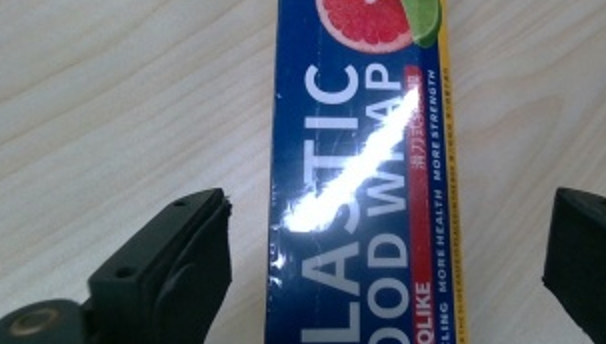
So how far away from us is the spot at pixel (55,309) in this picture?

Roughly 6.7 cm from the viewpoint.

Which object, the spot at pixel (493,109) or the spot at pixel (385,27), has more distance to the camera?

The spot at pixel (493,109), it's more distant.

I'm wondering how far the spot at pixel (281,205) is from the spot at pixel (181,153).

About 7.7 cm, straight-line.

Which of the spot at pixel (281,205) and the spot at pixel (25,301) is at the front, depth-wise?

The spot at pixel (281,205) is closer.

